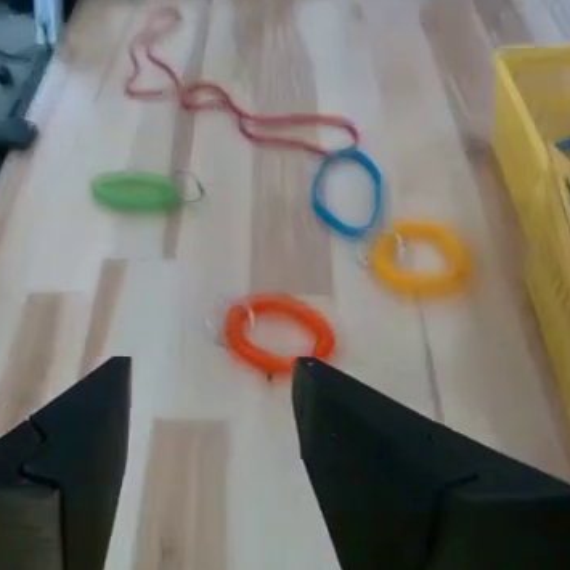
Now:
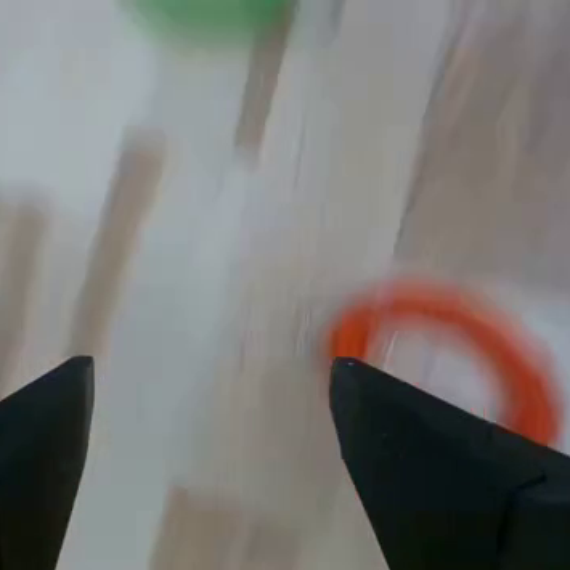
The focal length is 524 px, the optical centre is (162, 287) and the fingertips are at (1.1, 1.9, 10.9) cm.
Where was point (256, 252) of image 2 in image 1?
[182, 298]
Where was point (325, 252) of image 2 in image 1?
[216, 290]
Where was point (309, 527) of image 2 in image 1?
[233, 424]
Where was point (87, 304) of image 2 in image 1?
[91, 335]
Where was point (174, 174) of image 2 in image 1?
[132, 273]
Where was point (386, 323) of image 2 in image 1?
[251, 314]
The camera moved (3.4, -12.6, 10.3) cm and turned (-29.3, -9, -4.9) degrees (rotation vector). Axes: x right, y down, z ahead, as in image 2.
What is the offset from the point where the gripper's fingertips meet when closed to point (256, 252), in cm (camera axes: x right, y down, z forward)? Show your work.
Match in image 1: (182, 298)
Lens distortion: small
With the camera's turn undone = (182, 298) rotated by (29.3, 9, 4.9) degrees = (288, 10)
Disparity in y = 10 - 252 = -242 px
Pixels from centre = 10 - 287 = -277 px
Depth = (focal length · move down - pixels from centre · move ahead) / disparity = (524 · (-12.6) - (-277) · 10.3) / (-242) = (-6602.4 - (-2853.1)) / (-242) = -3749.3 / (-242) = 15.5 cm
Right of the camera = (x - centre x) · depth / focal length = (256 - 162) · 15.5 / 524 = 2.8 cm
Down from the camera = (y - centre y) · depth / focal length = (252 - 287) · 15.5 / 524 = -1.0 cm
Offset = (right, down, depth) - fingertips = (2.8, -1.0, 15.5) - (1.1, 1.9, 10.9) = (1.7, -2.9, 4.6) cm
If I closed now, would that point be between the fingertips? no
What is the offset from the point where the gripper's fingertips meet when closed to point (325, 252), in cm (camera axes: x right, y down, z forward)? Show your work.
Match in image 1: (216, 290)
Lens distortion: small
With the camera's turn undone = (216, 290) rotated by (29.3, 9, 4.9) degrees = (330, 2)
Disparity in y = 2 - 252 = -250 px
Pixels from centre = 2 - 287 = -285 px
Depth = (focal length · move down - pixels from centre · move ahead) / disparity = (524 · (-12.6) - (-285) · 10.3) / (-250) = (-6602.4 - (-2935.5)) / (-250) = -3666.9 / (-250) = 14.7 cm
Right of the camera = (x - centre x) · depth / focal length = (325 - 162) · 14.7 / 524 = 4.6 cm
Down from the camera = (y - centre y) · depth / focal length = (252 - 287) · 14.7 / 524 = -1.0 cm
Offset = (right, down, depth) - fingertips = (4.6, -1.0, 14.7) - (1.1, 1.9, 10.9) = (3.5, -2.9, 3.8) cm
If I closed now, would that point be between the fingertips? no
